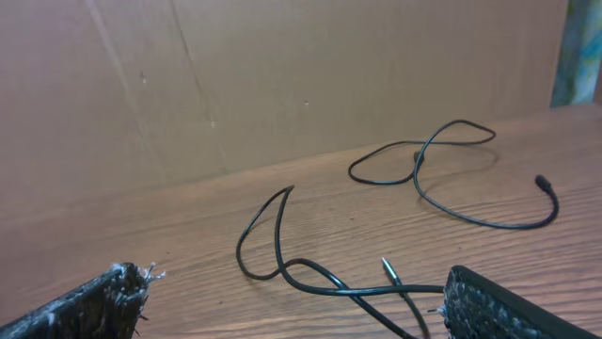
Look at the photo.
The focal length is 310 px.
Input: 8.1 inches — is point x=578, y=230 closer than that to the camera? Write 1 for yes and 0 for no.
Output: 0
Input: Quick check: how far is point x=462, y=152 from point x=184, y=216? A rough figure will do. Tell me briefly.
Output: Somewhere around 19 inches.
Input: Camera-to-point x=535, y=35 range? A rough figure will do. Tell me briefly.
Output: Close to 22 inches.
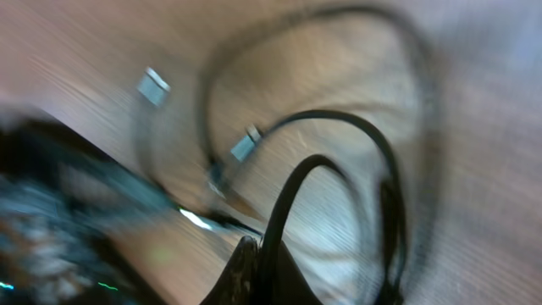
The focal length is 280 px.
Input: 13 inches — is point x=231, y=60 closer than that to the camera? Write 1 for yes and 0 for no.
Output: 1
Input: Quick check: how far is point x=231, y=60 from point x=497, y=13? A rough figure will do. Tell me briefly.
Output: Somewhere around 6 inches.
Input: Camera-to-point x=497, y=13 range? A rough figure will do. Tell me briefly.
Output: Close to 5 inches.
